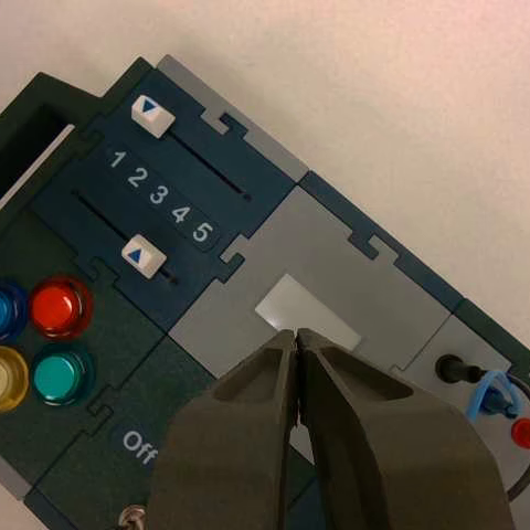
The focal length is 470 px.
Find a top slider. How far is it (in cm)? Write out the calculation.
Position in the image: (149, 114)
Opposite edges: (133, 103), (168, 128)
Apparent size = √((168 - 133)² + (128 - 103)²) = 43 px
True size ≈ 2.0 cm
Depth = focal length · true size / apparent size = 470 · 2.0 / 43 = 21.9 cm
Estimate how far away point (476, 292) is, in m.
0.31
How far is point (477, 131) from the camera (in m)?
0.32
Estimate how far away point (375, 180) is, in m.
0.32
